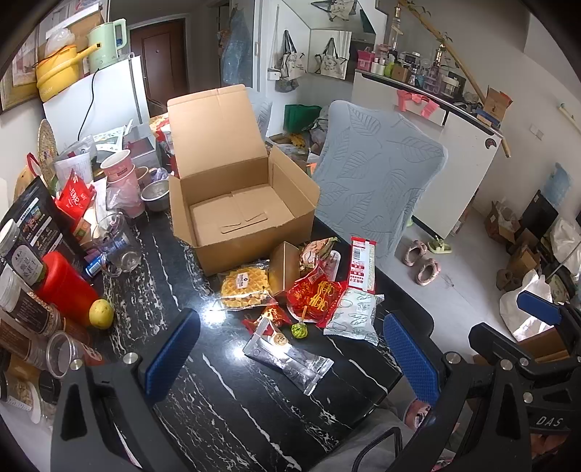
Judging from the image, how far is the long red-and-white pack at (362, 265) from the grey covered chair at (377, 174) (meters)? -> 0.394 metres
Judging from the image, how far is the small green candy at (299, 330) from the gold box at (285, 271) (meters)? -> 0.100 metres
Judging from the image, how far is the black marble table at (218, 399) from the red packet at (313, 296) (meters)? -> 0.230 metres
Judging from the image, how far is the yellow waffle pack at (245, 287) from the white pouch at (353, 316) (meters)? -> 0.181 metres
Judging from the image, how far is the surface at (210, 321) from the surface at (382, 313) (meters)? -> 0.313 metres
